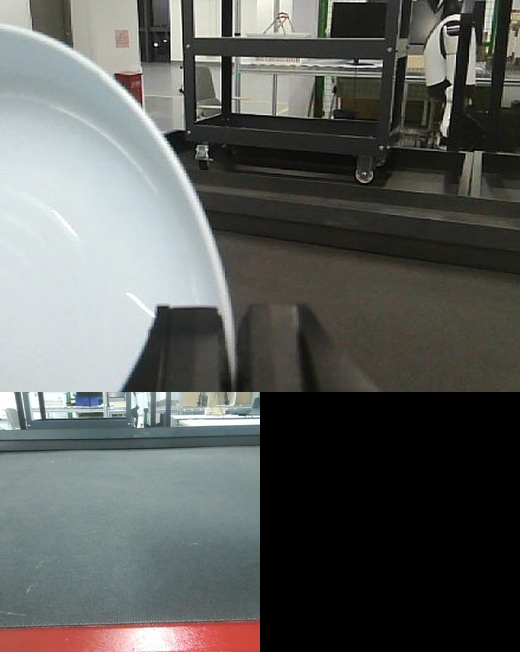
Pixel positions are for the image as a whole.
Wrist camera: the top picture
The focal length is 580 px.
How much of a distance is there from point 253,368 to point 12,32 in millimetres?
118

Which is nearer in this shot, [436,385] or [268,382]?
[268,382]

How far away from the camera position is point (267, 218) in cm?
110.9

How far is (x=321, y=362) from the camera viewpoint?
92 mm

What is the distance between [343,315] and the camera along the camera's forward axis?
0.844 meters

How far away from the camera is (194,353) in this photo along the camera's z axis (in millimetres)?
94

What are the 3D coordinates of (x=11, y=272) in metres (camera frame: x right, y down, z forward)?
(-0.070, 0.021, 0.162)

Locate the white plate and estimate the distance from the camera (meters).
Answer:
(5, 277), 0.162 meters

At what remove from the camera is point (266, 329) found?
0.102 metres

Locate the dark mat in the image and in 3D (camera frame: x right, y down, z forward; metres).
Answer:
(418,324), at (0.219, 0.178, 0.834)

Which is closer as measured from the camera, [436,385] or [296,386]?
[296,386]

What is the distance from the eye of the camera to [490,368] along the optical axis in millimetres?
743

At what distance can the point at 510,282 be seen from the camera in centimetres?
97.2

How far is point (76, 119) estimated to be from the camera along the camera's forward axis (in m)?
0.162

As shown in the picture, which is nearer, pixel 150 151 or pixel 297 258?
pixel 150 151

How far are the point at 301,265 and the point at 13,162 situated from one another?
870 millimetres

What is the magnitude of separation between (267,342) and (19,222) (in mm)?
97

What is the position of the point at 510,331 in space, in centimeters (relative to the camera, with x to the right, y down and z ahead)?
(33.7, 18.2, 82.4)
